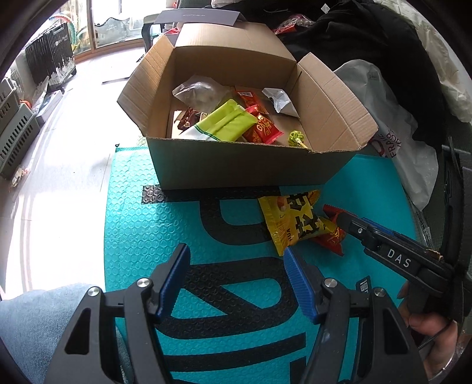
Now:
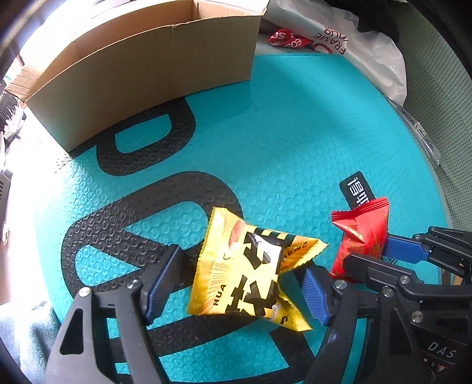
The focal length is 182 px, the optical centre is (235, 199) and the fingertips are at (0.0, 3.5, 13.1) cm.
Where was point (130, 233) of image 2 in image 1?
[226, 290]
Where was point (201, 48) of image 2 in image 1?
[312, 165]
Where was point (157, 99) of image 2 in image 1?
[258, 182]
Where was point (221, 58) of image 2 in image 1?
[317, 172]
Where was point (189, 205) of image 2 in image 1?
[272, 281]
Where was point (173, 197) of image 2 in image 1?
[262, 273]
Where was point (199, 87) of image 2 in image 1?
[290, 182]
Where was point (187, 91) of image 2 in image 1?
[281, 183]
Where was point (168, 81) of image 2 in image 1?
[273, 175]
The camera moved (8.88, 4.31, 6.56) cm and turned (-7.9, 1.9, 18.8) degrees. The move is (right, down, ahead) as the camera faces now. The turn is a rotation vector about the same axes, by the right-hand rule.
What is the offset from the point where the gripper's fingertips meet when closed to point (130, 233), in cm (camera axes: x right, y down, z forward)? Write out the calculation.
Same point in image 1: (226, 290)
Lens distortion: too large to triangulate
Depth by eye ≈ 11.6 cm
Right of the camera ≈ -7.8 cm
Down from the camera ≈ 2.5 cm
Offset = (right, down, depth) - fingertips = (-7.8, 2.5, 11.6) - (0.0, 3.5, 13.1) = (-7.8, -1.0, -1.5) cm
Between the fingers? no
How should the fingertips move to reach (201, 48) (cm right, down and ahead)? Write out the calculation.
Same point in image 1: (312, 165)
Lens distortion: too large to triangulate
Depth by eye ≈ 11.6 cm
Right of the camera ≈ -2.9 cm
Down from the camera ≈ -13.2 cm
Offset = (right, down, depth) - fingertips = (-2.9, -13.2, 11.6) - (0.0, 3.5, 13.1) = (-2.9, -16.7, -1.5) cm
Between the fingers? no
